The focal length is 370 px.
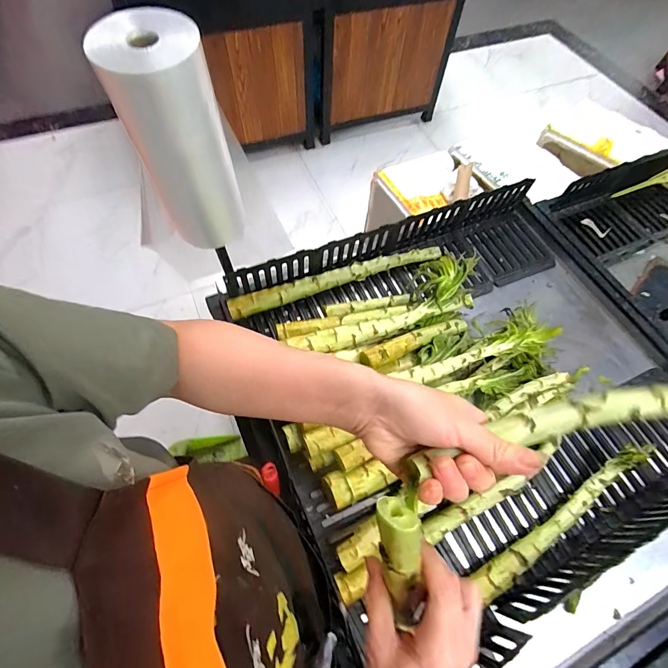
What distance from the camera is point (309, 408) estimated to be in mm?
307

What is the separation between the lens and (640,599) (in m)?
0.55

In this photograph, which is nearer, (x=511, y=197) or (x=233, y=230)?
(x=233, y=230)

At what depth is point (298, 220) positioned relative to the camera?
2.02 metres

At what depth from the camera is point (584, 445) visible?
0.64 meters

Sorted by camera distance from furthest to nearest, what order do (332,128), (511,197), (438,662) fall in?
(332,128), (511,197), (438,662)

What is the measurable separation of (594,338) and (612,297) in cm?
11.3

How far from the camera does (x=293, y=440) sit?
602 millimetres

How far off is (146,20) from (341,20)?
1836 millimetres

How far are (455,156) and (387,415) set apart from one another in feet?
4.26

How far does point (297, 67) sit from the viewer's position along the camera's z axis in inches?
73.39

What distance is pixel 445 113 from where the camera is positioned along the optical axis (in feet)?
7.83

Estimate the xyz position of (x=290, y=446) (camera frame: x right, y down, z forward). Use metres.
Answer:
(-0.070, 0.184, 0.602)

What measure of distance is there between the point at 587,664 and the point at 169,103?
2.865ft

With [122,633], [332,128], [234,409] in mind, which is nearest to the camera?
[122,633]

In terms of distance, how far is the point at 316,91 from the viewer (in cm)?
202.0

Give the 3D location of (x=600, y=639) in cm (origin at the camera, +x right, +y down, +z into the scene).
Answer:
(37.9, 43.5, 52.4)

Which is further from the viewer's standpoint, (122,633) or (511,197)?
(511,197)

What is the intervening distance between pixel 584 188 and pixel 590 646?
90.3 centimetres

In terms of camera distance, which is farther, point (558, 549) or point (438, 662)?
point (558, 549)

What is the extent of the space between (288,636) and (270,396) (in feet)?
0.66

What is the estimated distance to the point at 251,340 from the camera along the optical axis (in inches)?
13.12

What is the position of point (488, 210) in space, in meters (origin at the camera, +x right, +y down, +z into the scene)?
(0.368, -0.293, 0.876)
